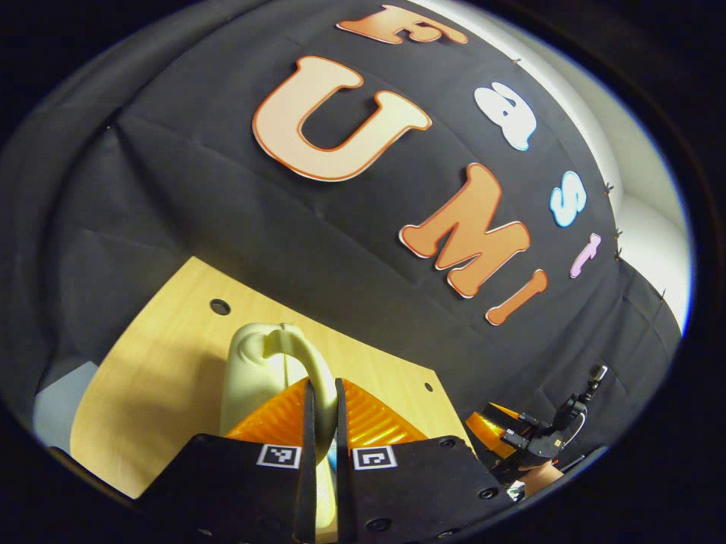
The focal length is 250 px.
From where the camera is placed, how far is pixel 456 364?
3.303 ft

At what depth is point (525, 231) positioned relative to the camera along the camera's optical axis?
0.713 meters

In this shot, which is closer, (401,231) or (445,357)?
(401,231)

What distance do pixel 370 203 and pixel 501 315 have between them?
0.779 metres

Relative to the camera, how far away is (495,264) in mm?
772

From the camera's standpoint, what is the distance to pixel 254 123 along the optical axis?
0.418m

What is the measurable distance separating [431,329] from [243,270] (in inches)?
29.61

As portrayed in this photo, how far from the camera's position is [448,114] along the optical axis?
469 millimetres

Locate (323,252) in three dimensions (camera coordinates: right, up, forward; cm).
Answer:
(-10.9, 6.1, 65.8)

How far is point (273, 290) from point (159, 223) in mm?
430

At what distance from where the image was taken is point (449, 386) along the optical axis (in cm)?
102.1

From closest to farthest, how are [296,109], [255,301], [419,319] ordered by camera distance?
[296,109]
[255,301]
[419,319]

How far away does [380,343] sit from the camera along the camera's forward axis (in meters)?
0.942

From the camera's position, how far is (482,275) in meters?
0.789

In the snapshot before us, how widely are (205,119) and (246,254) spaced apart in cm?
44.5

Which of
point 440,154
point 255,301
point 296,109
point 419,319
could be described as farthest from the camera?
point 419,319

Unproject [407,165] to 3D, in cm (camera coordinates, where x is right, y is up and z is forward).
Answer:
(11.9, 30.2, 54.7)

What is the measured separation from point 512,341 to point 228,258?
1.168 meters

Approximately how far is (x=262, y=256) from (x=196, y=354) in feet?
1.162

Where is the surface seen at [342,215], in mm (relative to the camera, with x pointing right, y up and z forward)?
(-50, 164, 602)

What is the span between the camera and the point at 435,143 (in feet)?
1.706

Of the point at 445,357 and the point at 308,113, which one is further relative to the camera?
the point at 445,357

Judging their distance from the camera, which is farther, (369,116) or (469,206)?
(469,206)
